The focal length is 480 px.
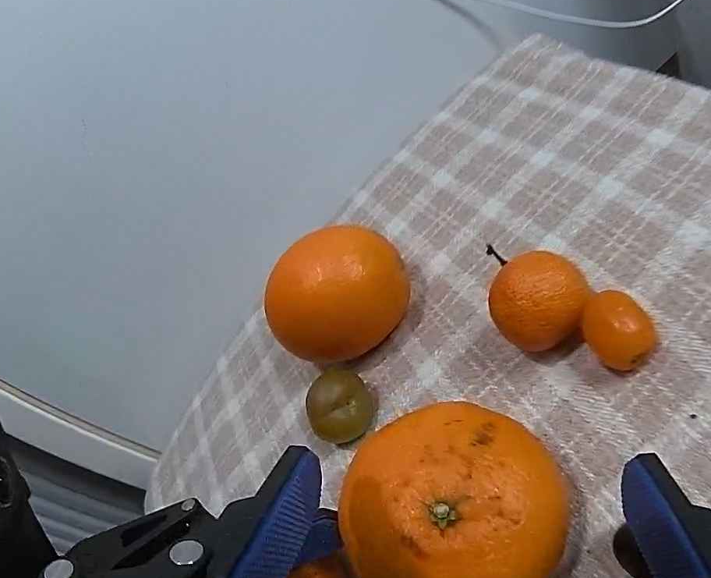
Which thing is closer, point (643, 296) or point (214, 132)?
point (643, 296)

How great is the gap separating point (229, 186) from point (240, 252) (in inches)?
1.92

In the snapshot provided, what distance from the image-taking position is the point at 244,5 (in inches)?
10.04

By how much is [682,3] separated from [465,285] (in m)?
0.362

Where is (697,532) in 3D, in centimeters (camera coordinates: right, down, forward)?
(5.9, 4.3, 6.1)

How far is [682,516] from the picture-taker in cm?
6.6

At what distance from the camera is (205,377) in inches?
14.59

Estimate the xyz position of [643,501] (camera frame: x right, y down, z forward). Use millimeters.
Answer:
(58, 44, 79)

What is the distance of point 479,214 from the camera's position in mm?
238

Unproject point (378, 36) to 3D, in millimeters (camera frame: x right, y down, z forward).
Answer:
(7, -169, 291)

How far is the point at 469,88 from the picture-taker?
30.6cm

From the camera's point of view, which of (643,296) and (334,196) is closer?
(643,296)

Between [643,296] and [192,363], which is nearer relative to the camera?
[643,296]

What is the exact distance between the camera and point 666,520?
2.68 inches

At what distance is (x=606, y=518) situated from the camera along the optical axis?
12.3 cm

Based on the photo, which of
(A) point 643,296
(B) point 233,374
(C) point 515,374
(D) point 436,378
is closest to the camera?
(A) point 643,296

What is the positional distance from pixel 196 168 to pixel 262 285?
3.95 inches

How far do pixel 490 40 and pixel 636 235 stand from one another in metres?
0.222

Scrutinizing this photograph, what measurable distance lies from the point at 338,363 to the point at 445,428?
12.6 centimetres

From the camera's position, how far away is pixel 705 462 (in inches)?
4.27

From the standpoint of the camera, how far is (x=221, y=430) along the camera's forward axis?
0.305 meters

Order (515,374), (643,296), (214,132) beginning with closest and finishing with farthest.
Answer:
1. (643,296)
2. (515,374)
3. (214,132)

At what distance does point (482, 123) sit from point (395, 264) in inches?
4.80
